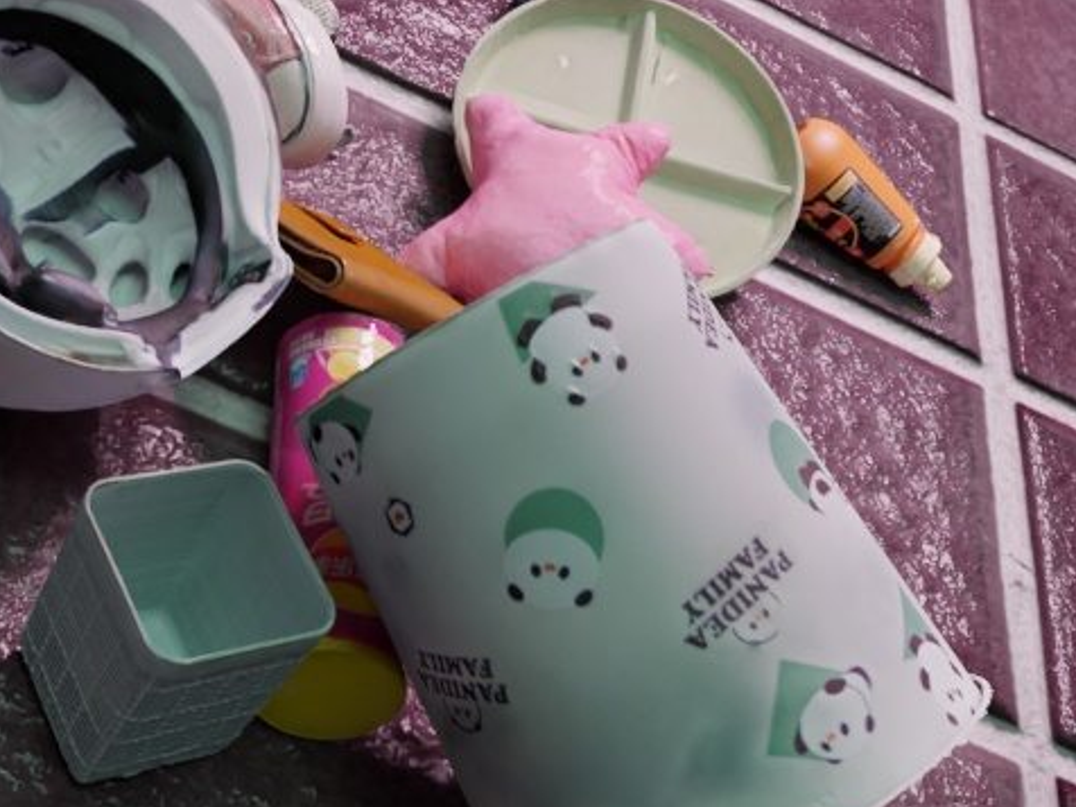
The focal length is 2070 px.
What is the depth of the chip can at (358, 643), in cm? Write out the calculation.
Edge pixels: (344, 311), (334, 741)
Physical span parallel to the image plane: about 20.7 cm
Span in pixels = sqrt((344 - 334)^2 + (741 - 311)^2) = 430 px
Distance = focal length * physical span / span in pixels = 2070 * 20.7 / 430 = 99.6 cm
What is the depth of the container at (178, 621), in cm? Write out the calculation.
Edge pixels: (174, 468), (174, 765)
Physical span parallel to the image plane: about 12.6 cm
Span in pixels = 765 - 468 = 297 px
Distance = focal length * physical span / span in pixels = 2070 * 12.6 / 297 = 87.8 cm
